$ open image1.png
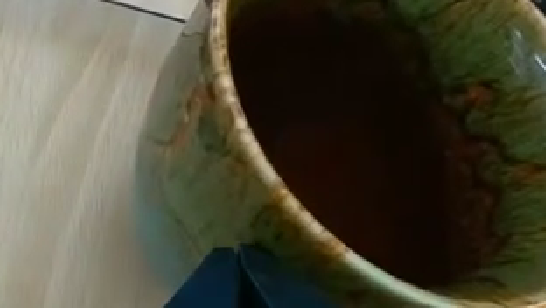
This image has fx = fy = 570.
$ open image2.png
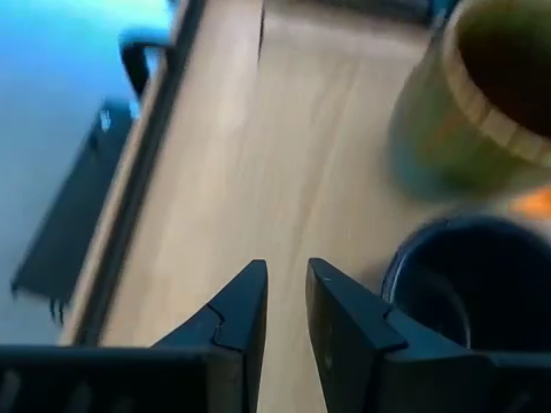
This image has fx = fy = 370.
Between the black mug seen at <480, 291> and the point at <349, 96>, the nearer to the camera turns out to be the black mug seen at <480, 291>.
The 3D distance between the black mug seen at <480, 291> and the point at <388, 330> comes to 19.7 cm.
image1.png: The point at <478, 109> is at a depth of 17.9 cm.
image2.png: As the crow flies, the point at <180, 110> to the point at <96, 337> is 26.6 cm.
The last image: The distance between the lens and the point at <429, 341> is 6.2 cm.
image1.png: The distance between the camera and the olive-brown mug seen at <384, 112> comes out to 19.3 cm.
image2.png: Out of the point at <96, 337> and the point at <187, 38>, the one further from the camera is the point at <187, 38>.
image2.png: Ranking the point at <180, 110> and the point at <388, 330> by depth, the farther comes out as the point at <180, 110>.
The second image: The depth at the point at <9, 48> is 132.6 cm.
